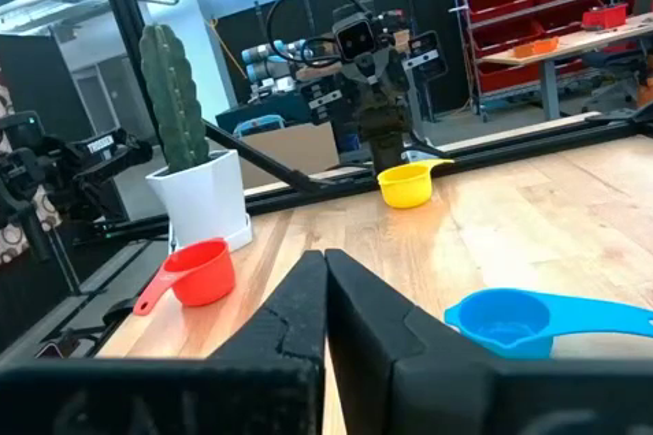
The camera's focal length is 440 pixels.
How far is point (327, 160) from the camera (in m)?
2.518
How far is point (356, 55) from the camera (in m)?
0.568
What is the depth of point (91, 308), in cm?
277.0
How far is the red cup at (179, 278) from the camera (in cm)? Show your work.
Physical span ≈ 10.6 cm
Edge pixels: (146, 287), (231, 266)
Span in pixels = √((231 - 146)² + (287 - 266)²) = 88 px
Distance = focal length · physical span / span in pixels = 440 · 10.6 / 88 = 53.0 cm
